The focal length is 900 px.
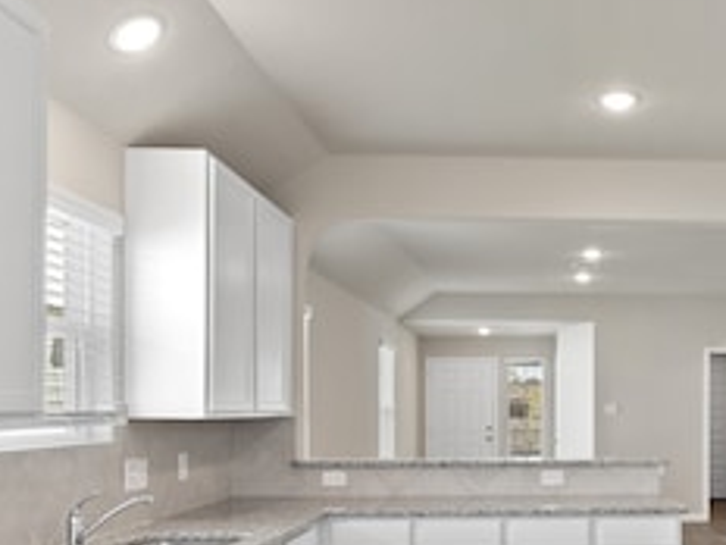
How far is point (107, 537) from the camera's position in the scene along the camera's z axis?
342cm

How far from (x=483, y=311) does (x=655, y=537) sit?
266 inches

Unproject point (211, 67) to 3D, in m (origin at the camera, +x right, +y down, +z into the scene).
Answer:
(-0.49, -0.71, 3.61)

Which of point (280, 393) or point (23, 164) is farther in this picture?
point (280, 393)

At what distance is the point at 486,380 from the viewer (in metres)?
12.4

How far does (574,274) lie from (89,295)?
6.04 metres

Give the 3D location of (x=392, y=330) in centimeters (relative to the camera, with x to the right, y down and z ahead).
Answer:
(40, 67, 1029)

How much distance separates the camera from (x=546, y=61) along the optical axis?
355cm

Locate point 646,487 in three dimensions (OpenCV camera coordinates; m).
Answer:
(1.47, 1.11, 4.40)

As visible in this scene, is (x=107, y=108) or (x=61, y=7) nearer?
(x=61, y=7)

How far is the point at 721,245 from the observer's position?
23.0 feet

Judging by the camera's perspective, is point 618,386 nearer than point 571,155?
No

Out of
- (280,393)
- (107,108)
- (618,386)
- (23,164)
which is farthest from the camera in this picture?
(618,386)

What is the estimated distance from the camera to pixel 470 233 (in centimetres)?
689

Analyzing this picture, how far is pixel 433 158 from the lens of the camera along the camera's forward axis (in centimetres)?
487

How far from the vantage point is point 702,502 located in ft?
31.2

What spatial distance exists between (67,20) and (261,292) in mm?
1520

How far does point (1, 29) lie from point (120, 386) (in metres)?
1.61

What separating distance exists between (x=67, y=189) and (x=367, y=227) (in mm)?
3305

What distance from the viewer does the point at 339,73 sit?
3.86m

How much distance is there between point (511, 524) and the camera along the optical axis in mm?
3913

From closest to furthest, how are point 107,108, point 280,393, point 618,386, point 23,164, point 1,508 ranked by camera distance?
point 23,164 < point 1,508 < point 107,108 < point 280,393 < point 618,386

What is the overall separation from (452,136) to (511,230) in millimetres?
2261
